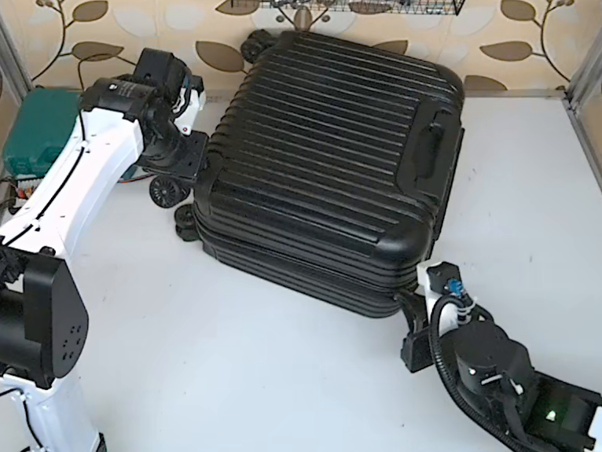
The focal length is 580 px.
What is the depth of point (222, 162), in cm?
85.3
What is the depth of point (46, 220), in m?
0.51
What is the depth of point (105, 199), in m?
0.57
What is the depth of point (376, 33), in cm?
115.7
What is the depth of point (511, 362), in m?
0.58
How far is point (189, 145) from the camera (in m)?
0.80
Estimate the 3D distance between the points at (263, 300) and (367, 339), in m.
0.17
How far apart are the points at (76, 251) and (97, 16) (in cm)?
72.2
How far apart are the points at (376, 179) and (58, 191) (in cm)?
45.8
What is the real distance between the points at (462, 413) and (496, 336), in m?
0.09
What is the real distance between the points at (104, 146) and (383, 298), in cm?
46.8
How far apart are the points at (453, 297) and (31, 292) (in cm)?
45.4
